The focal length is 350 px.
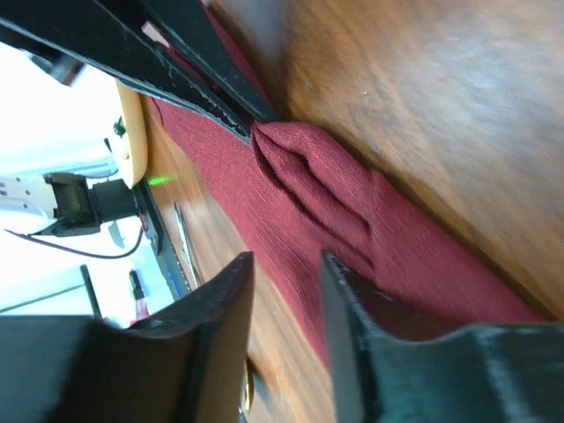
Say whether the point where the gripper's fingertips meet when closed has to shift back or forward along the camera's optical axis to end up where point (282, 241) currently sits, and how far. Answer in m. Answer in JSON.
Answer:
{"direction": "forward", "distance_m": 0.021}

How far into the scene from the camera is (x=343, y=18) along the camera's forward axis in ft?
0.395

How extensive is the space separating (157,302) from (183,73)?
0.707 meters

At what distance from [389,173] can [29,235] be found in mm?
504

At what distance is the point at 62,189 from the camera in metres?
0.464

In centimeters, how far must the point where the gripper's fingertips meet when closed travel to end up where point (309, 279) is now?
2.0

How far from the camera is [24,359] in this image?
3.2 cm

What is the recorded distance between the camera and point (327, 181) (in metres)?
0.132

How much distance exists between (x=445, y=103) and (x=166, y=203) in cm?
40.4

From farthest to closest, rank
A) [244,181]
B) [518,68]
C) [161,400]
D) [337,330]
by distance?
[244,181] → [337,330] → [518,68] → [161,400]

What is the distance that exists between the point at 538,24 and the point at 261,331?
249mm

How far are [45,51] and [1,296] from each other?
285.3 centimetres

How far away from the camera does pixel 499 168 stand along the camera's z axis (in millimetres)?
90

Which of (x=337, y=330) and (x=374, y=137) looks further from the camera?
(x=374, y=137)

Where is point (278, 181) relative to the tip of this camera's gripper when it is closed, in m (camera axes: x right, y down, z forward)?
(-0.004, -0.034, 0.007)

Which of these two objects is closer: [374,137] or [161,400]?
[161,400]

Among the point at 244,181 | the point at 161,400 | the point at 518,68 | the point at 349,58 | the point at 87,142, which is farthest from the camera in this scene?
the point at 87,142

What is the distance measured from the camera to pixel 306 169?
14.4cm

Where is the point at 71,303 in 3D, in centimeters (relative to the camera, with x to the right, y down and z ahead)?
(-152.2, 60.6, 240.3)

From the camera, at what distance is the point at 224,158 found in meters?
0.197

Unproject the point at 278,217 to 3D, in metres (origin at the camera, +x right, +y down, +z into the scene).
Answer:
(-0.005, 0.000, 0.168)

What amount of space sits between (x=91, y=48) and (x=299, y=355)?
198 millimetres

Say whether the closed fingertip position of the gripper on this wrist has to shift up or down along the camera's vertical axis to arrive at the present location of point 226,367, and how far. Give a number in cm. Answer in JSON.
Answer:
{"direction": "down", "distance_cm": 2.1}

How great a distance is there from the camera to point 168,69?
0.123 metres

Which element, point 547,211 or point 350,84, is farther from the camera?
point 350,84

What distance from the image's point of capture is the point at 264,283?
0.790 ft

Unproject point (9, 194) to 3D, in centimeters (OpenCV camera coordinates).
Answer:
(-32.3, -2.6, 39.5)
